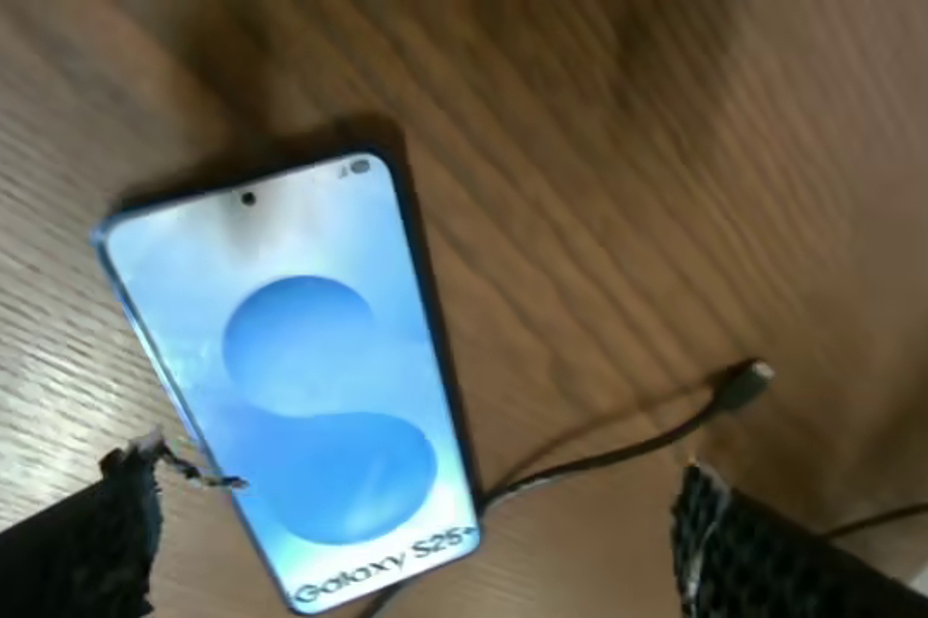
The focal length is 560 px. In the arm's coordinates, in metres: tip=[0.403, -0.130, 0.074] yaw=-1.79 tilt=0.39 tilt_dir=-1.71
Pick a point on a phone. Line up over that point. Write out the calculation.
Phone: pixel (305, 378)
Spot straight below the gripper: (326, 327)
Offset right in the image ≈ -0.008 m
Offset up in the image ≈ -0.016 m
Image right, in the arm's axes = (cos(yaw), sin(yaw)) = (cos(-1.79), sin(-1.79)) = (-0.217, -0.976)
Image up, in the arm's axes = (-sin(yaw), cos(yaw)) = (0.976, -0.217)
Move = offset right × image right + offset up × image up = -0.008 × (-0.217, -0.976) + (-0.016) × (0.976, -0.217) = (-0.014, 0.011) m
Goal = tip + move = (0.403, -0.130) + (-0.014, 0.011) = (0.389, -0.119) m
Length of the move = √((-0.014)² + 0.011²) = 0.018 m
Lined up to begin with (within 0.02 m)? 0.018 < 0.02, so yes
